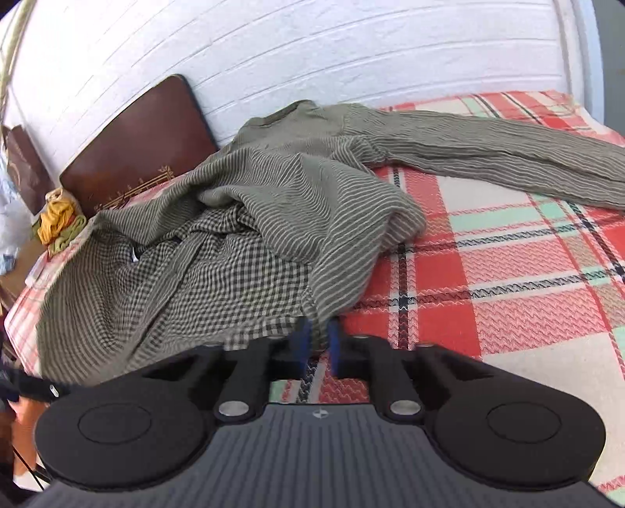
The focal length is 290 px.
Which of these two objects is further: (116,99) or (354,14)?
(116,99)

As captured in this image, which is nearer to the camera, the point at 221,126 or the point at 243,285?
the point at 243,285

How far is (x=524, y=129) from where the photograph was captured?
238 millimetres

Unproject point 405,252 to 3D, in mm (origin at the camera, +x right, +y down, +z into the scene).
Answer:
(60, 0, 199)

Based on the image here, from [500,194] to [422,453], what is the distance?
230mm

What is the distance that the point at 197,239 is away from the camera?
0.309m

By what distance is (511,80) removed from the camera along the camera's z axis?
39.0 cm

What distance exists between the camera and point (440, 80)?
17.26 inches

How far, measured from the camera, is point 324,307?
13.9 centimetres

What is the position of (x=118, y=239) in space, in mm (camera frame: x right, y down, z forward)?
(-279, -18, 339)

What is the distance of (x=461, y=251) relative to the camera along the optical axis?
180 mm

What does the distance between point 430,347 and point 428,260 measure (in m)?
0.112

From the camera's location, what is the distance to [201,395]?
0.203 ft

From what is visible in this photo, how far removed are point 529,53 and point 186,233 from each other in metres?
0.655

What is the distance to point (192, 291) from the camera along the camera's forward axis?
24.4 centimetres

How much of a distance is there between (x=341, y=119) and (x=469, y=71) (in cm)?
27.6

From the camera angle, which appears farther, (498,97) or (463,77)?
(463,77)

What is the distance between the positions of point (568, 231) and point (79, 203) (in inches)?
54.59

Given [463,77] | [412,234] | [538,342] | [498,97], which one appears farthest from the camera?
[463,77]

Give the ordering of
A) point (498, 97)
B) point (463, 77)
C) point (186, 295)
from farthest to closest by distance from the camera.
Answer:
point (463, 77) > point (498, 97) > point (186, 295)

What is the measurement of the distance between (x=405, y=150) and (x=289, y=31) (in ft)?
1.207

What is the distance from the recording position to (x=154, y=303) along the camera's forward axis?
252 mm

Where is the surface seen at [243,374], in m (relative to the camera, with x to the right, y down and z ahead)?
(-0.019, 0.032, 0.069)
